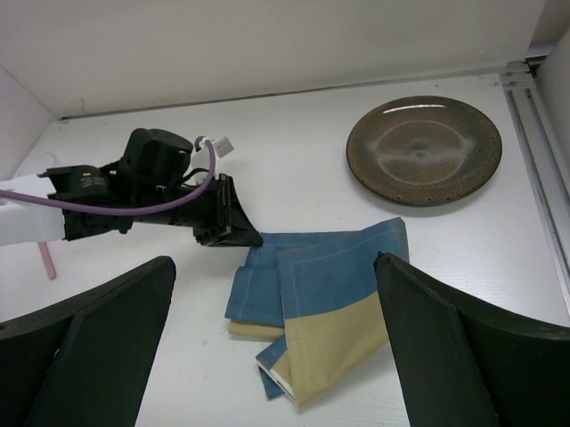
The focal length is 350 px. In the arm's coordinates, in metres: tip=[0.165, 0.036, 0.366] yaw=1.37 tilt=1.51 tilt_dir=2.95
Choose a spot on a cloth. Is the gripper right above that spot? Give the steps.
Cloth: at (319, 271)
Going straight down, the gripper lands at: (353, 397)
Offset right in the picture ≈ -0.026 m
Offset up in the picture ≈ 0.160 m
Picture right, in the arm's axes = (cos(yaw), sin(yaw)) = (cos(1.37), sin(1.37)) = (0.199, 0.980)
Picture up, in the arm's axes = (-sin(yaw), cos(yaw)) = (-0.980, 0.199)
Move = offset right × picture right + offset up × picture up = -0.026 × (0.199, 0.980) + 0.160 × (-0.980, 0.199) = (-0.162, 0.006) m
Target = tip + move = (0.165, 0.036) + (-0.162, 0.006) = (0.003, 0.042) m
Distance to move = √((-0.162)² + 0.006²) = 0.162 m
Lined up (within 0.02 m)? 0.162 ≥ 0.02, so no
